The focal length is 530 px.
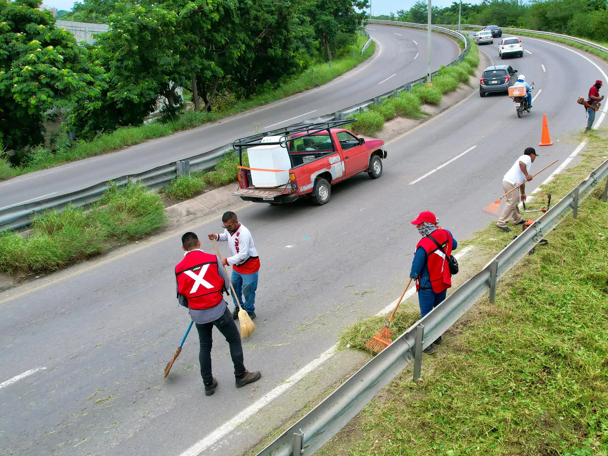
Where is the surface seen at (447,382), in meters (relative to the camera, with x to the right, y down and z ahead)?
(1.46, 1.56, 5.22)

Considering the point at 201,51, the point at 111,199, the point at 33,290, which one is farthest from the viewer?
the point at 201,51

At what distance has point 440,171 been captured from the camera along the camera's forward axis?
13878 mm

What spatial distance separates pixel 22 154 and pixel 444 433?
2343cm

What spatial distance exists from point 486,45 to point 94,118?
117 feet

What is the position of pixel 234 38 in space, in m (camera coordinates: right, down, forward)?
(-3.13, -8.77, 25.08)

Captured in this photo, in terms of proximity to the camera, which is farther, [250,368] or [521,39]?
[521,39]

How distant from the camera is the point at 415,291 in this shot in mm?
7425

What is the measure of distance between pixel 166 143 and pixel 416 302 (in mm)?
16938

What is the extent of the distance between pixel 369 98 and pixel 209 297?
23.7m

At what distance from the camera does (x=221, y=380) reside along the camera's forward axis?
615 centimetres

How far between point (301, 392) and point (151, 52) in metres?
19.5

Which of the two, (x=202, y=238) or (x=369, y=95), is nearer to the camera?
(x=202, y=238)

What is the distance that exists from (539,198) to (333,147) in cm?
481

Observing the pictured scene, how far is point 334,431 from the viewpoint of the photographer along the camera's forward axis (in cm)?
419

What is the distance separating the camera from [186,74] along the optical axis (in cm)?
2337

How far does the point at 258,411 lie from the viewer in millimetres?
5540

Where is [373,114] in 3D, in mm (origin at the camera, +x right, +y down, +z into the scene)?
(2471, -4016, 18474)

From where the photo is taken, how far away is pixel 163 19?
2118 centimetres

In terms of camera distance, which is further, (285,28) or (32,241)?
(285,28)

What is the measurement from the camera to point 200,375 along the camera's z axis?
6.33m

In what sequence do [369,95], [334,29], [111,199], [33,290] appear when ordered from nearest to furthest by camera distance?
1. [33,290]
2. [111,199]
3. [369,95]
4. [334,29]

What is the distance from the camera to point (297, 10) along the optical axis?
1067 inches
